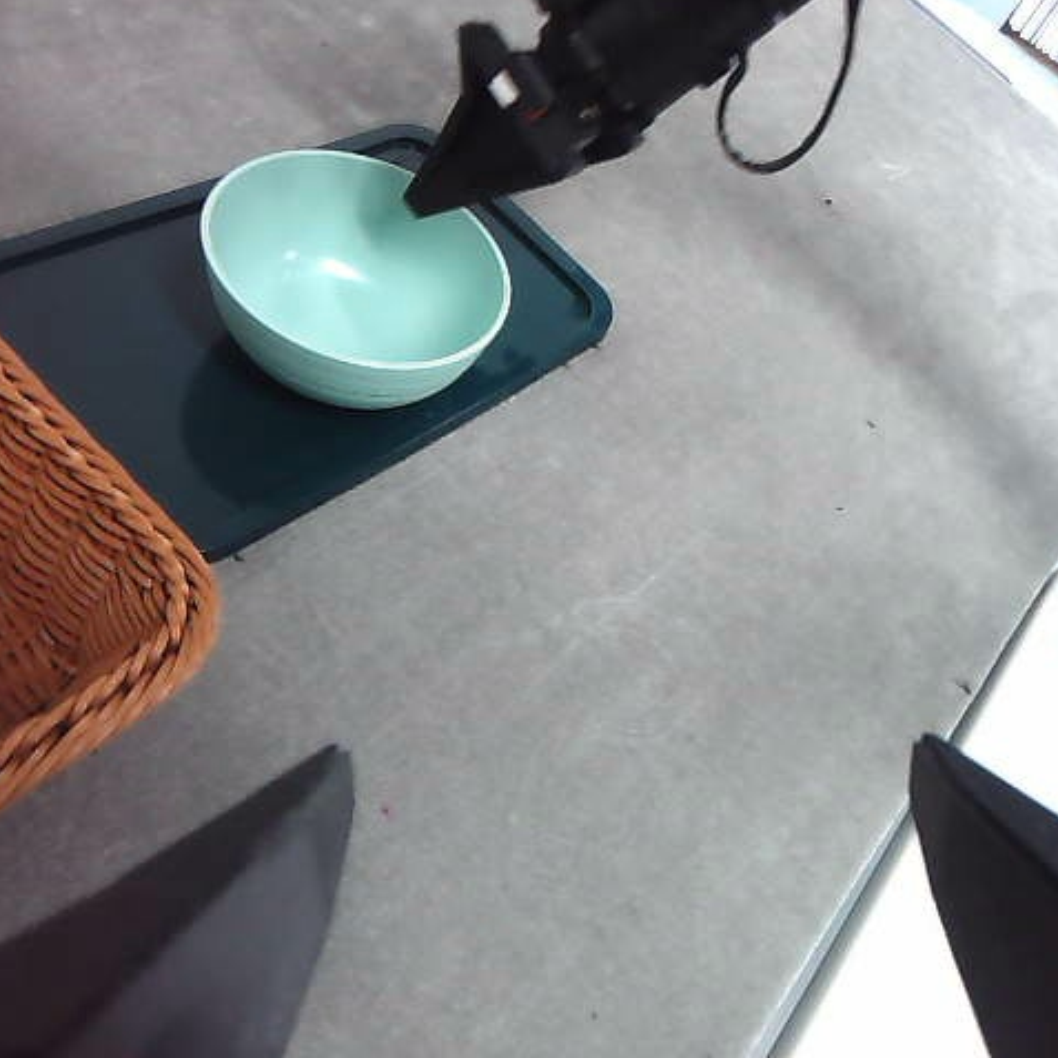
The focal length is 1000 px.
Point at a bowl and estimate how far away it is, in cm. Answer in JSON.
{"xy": [355, 269], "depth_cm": 46.9}
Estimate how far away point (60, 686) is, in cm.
32.3
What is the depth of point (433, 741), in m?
0.369
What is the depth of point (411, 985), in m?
0.323
